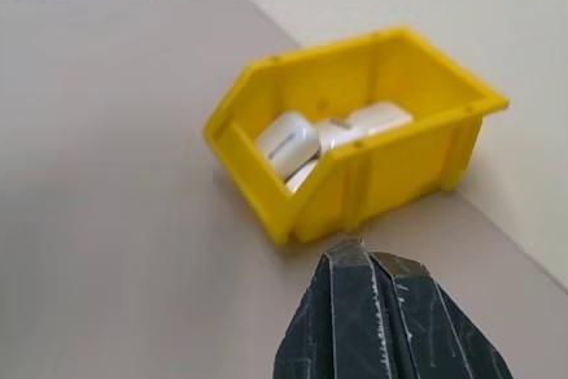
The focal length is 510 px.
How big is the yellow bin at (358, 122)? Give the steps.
Real span ≈ 17.6 cm
Edges: (232, 175), (472, 75)
Span in the image = √((472 - 232)² + (175 - 75)²) = 260 px
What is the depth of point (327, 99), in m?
0.386
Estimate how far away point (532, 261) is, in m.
0.347
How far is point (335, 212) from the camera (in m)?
0.317
